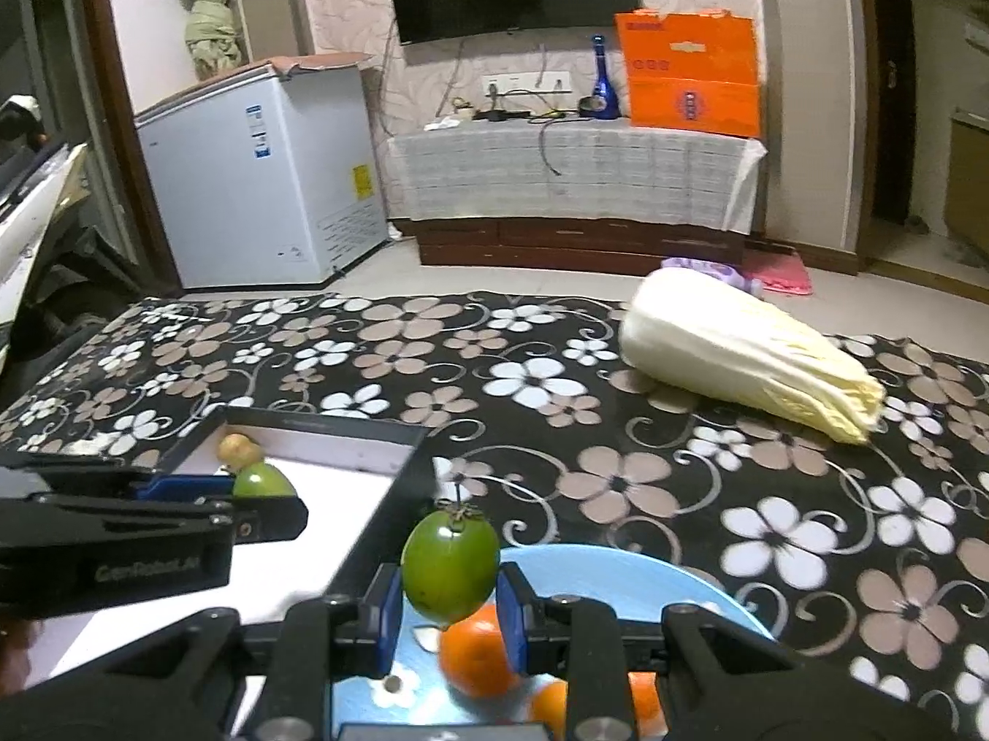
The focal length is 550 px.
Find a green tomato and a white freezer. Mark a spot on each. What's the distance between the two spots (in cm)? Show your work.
Green tomato: pixel (451, 556), depth ~ 13.1 cm
White freezer: pixel (260, 164), depth ~ 165.1 cm
Offset in the image plane ~ 120.3 cm
Depth offset = 165.1 - 13.1 = 152.0 cm
Distance = sqrt(offset in the image plane**2 + depth offset**2) = sqrt(120.3**2 + 152.0**2) = 193.8 cm
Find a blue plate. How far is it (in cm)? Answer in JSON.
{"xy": [638, 586], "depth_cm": 22.5}
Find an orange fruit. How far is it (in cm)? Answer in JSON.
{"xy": [471, 658], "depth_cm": 20.1}
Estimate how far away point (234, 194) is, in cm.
177.0
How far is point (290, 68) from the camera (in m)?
1.404
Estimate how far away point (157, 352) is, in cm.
58.5
